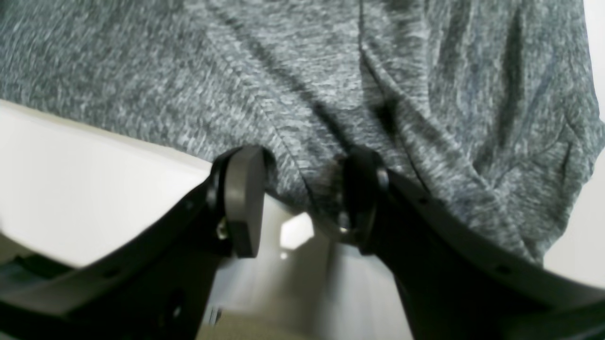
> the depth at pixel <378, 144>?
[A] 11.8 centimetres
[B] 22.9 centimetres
[A]
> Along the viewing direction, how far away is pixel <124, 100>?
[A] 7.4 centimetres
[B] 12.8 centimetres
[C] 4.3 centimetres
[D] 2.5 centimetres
[B]
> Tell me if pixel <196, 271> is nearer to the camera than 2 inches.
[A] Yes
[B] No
[B]
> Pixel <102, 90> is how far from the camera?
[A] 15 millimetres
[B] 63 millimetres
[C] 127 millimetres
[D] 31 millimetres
[C]
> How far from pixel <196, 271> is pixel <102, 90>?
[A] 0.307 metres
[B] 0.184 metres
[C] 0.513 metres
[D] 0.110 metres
[D]
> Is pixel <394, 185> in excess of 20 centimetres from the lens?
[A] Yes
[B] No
[B]
